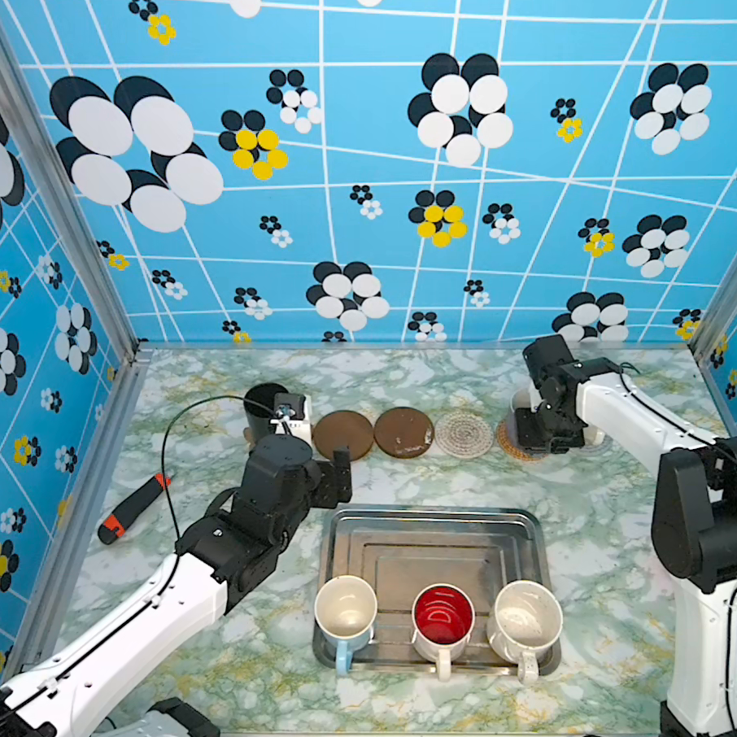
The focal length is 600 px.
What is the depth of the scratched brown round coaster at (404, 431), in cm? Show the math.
Endpoints: (374, 431), (433, 431)
True span ~ 10.7 cm
Span in the image = 433 - 374 = 59 px
Depth = focal length * true span / span in the image = 600 * 10.7 / 59 = 108.8 cm
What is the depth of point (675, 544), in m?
0.582
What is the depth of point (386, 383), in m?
1.171
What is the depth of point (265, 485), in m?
0.584
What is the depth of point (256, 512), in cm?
60.0
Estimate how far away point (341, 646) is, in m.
0.762
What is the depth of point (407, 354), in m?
1.222
